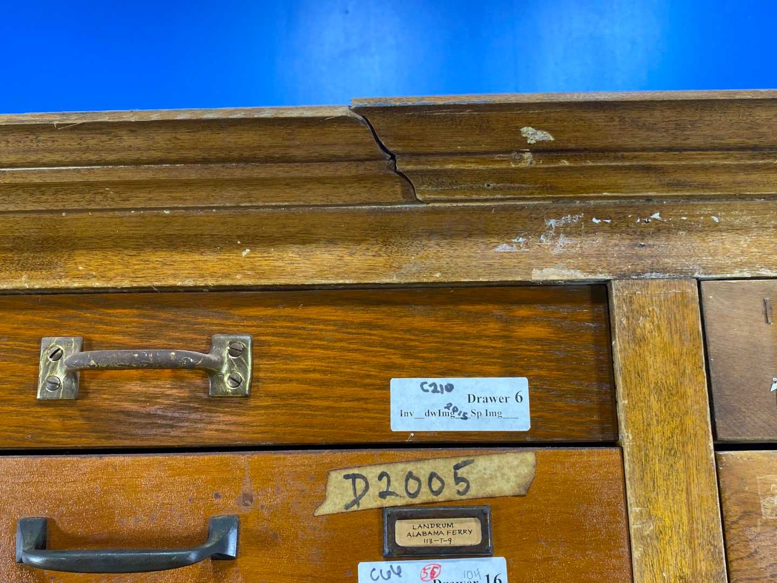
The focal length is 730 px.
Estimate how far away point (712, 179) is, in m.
0.344
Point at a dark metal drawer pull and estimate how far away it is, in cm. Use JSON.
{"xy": [123, 558], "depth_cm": 33.2}
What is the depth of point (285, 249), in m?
0.370
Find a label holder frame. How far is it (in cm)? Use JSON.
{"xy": [435, 515], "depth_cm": 35.1}
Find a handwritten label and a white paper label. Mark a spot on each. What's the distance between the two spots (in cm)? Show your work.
Handwritten label: at (428, 481), depth ≈ 35.5 cm
White paper label: at (459, 404), depth ≈ 36.3 cm
Gap across the image ≈ 3.9 cm
Depth gap = 36.3 - 35.5 = 0.8 cm
Straight-line distance = √(gap across the image² + depth gap²) = √(3.9² + 0.8²) = 4.0 cm
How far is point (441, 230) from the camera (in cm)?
36.7
